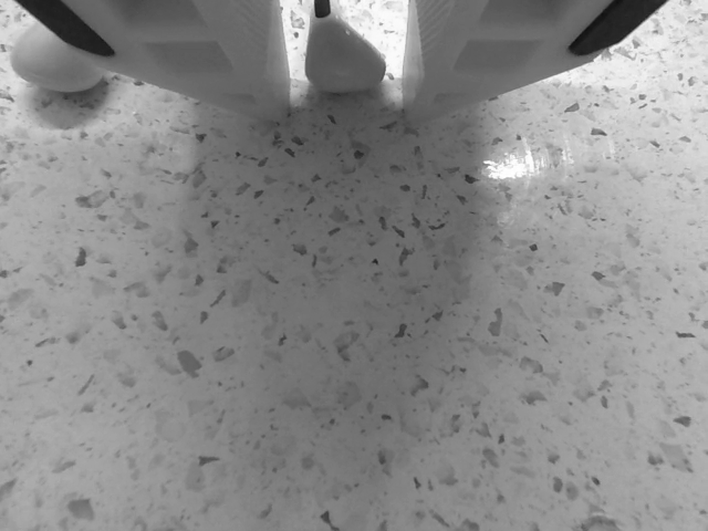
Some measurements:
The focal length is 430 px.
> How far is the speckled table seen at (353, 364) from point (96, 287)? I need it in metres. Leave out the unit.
0.049
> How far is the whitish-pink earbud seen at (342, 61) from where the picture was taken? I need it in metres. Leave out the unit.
0.085
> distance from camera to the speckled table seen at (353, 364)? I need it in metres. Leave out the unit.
0.075
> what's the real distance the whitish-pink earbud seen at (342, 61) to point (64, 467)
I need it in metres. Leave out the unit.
0.086
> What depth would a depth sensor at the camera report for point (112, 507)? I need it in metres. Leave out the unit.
0.067
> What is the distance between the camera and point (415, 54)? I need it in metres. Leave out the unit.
0.078
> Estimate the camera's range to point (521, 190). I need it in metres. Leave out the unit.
0.087
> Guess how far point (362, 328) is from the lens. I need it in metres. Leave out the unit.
0.077
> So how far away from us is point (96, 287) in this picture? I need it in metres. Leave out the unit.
0.078
